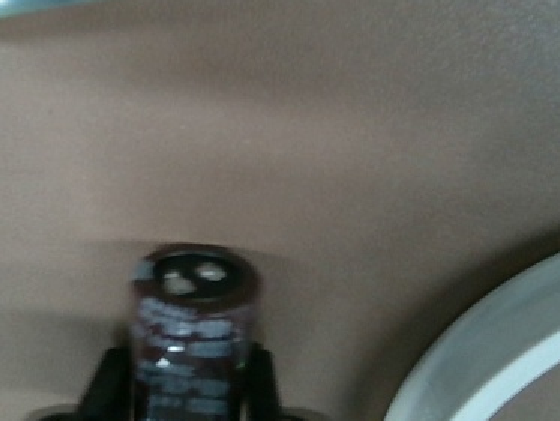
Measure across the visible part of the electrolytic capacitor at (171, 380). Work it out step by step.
True span ≈ 2.5 cm
Edges: (133, 379), (241, 383)
Apparent span = √((241 - 133)² + (383 - 379)²) = 108 px
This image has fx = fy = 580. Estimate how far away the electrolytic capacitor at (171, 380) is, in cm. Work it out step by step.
Depth = focal length × true span / apparent span = 580 × 2.5 / 108 = 13.4 cm
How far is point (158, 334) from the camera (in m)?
0.13
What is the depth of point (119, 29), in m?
0.13
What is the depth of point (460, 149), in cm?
13.6
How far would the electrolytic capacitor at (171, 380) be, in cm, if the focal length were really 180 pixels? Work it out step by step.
Depth = focal length × true span / apparent span = 180 × 2.5 / 108 = 4.2 cm
